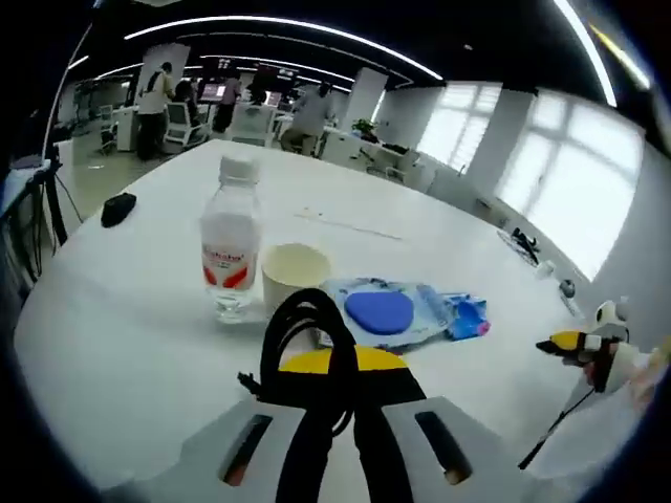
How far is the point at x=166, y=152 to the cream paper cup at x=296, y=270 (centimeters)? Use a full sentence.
The direct distance between the point at x=166, y=152 and the cream paper cup at x=296, y=270 works out to 327.8 cm.
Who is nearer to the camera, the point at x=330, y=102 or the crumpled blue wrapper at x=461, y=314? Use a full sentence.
Weighing the point at x=330, y=102 against the crumpled blue wrapper at x=461, y=314 for camera distance, the nearer is the crumpled blue wrapper at x=461, y=314.
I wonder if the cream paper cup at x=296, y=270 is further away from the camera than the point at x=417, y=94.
No
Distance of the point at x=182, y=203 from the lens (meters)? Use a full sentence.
Along the camera's viewing axis, the point at x=182, y=203 is 0.364 m out.
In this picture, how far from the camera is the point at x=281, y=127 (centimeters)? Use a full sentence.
The camera is separated from the point at x=281, y=127 by 267.0 cm.
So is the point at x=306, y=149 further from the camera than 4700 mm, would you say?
No
